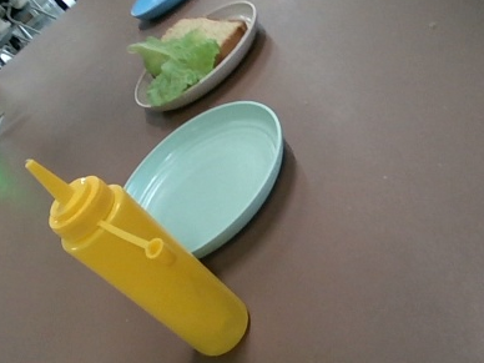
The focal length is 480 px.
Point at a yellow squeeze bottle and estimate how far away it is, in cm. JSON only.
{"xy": [101, 226], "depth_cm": 25.7}
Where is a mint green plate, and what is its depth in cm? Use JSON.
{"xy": [203, 182], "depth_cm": 47.3}
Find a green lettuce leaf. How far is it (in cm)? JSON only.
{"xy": [179, 61], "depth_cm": 60.7}
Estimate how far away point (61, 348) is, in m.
0.459
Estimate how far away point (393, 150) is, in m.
0.359
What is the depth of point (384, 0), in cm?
49.2
